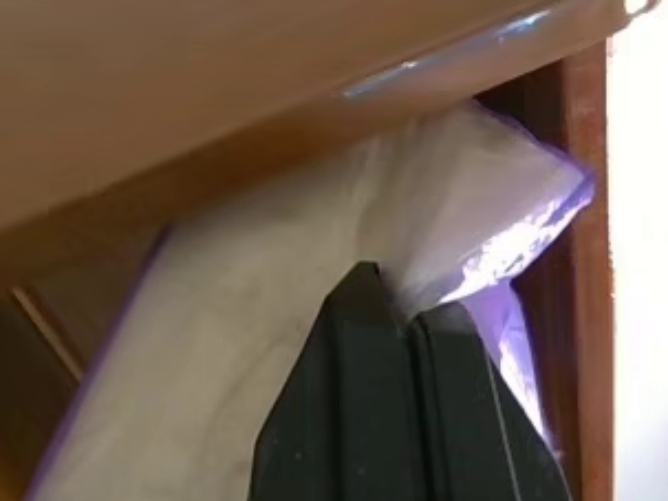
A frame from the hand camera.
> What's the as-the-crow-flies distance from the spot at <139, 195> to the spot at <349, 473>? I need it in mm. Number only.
61
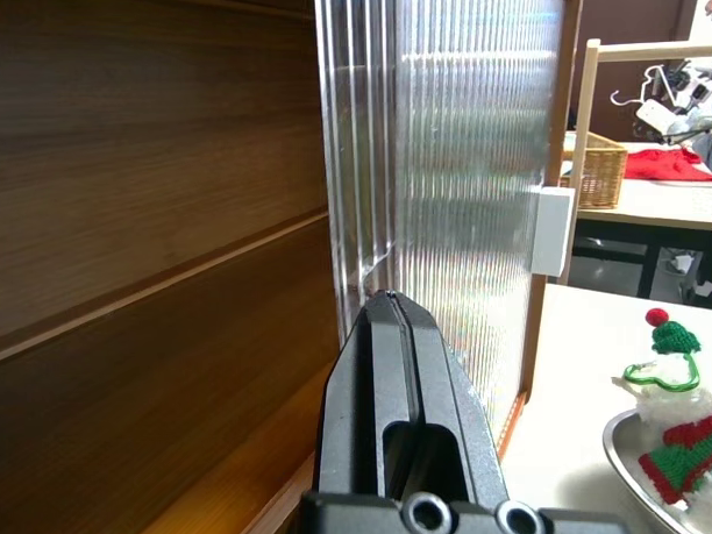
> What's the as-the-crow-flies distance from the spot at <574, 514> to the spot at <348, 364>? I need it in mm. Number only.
39
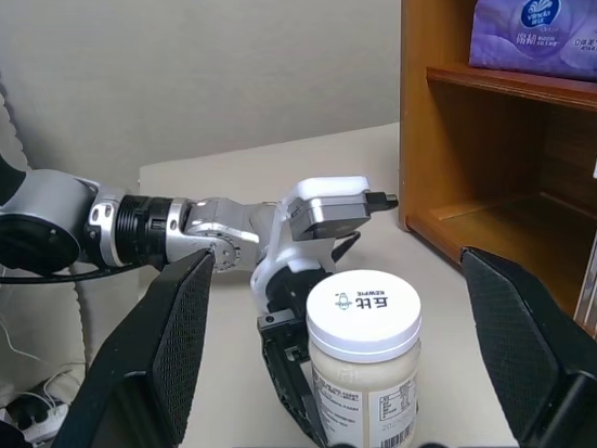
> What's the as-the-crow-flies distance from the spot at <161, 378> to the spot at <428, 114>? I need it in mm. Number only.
392
